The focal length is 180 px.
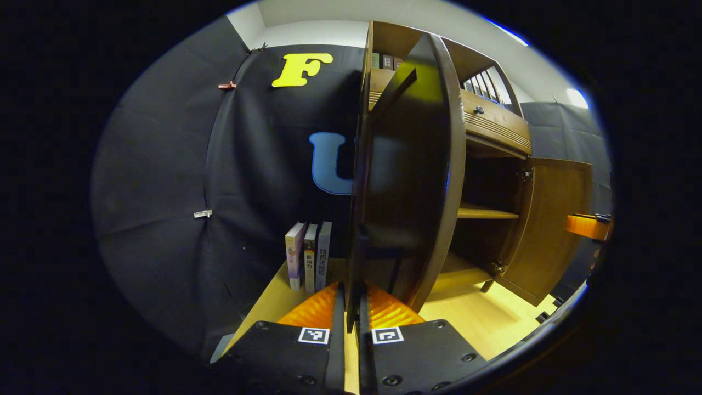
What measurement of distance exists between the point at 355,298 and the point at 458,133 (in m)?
0.143

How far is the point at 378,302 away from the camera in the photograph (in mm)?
97

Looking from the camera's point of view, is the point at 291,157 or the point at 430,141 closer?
the point at 430,141

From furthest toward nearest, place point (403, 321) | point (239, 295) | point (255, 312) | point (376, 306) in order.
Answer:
point (239, 295) → point (255, 312) → point (376, 306) → point (403, 321)

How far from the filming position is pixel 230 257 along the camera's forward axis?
74.2 cm

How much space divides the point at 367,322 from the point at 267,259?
0.926 m

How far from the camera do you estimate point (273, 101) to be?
25.34 inches

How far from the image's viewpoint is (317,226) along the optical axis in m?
0.615

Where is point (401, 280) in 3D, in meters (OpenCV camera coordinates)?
(0.041, 0.072, 0.124)

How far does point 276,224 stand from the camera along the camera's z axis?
2.591ft

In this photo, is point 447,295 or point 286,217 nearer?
point 447,295

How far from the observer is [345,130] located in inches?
27.95

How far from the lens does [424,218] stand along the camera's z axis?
10.3 cm

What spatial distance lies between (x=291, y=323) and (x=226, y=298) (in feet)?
3.591

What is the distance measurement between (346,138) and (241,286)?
3.586 feet

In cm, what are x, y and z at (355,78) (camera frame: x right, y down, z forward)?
(2.6, -68.1, 66.2)

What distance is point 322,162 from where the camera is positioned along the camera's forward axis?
73.0 centimetres

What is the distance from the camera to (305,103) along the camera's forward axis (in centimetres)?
66.9

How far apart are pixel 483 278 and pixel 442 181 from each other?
0.673m

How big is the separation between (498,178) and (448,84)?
67.0 cm

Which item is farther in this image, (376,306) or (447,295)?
(447,295)

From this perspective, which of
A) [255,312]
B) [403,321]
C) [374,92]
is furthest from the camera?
[255,312]

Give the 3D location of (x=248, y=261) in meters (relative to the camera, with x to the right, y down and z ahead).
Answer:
(-0.562, 0.383, 0.799)
